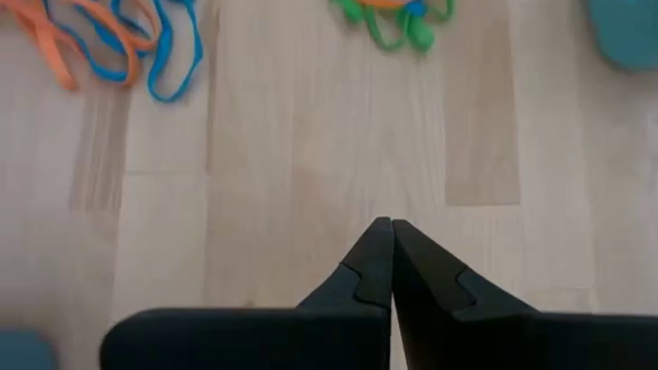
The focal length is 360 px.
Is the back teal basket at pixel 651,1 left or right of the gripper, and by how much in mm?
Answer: right: 146
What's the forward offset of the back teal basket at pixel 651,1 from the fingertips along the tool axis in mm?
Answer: 118
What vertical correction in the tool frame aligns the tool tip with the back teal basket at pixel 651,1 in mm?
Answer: up: 73
